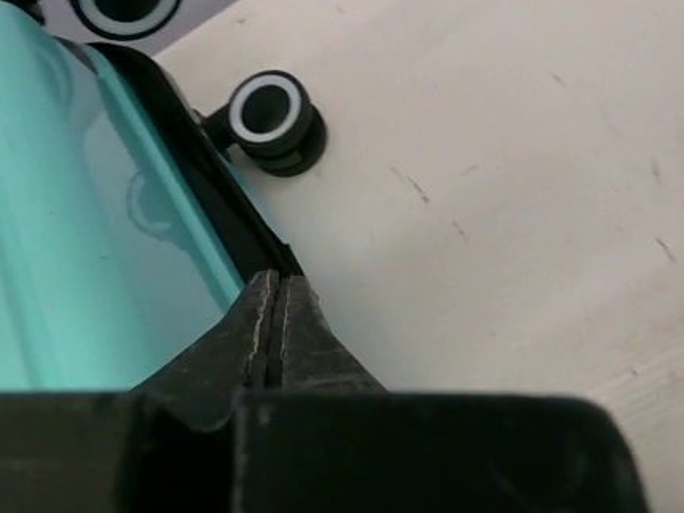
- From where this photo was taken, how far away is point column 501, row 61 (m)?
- roughly 0.385 m
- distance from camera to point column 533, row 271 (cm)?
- roughly 34.1 cm
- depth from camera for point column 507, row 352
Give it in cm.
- roughly 33.2 cm
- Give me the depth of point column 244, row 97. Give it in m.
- roughly 0.375 m
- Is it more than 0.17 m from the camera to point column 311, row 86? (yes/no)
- yes
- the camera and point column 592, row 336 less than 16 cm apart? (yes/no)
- no
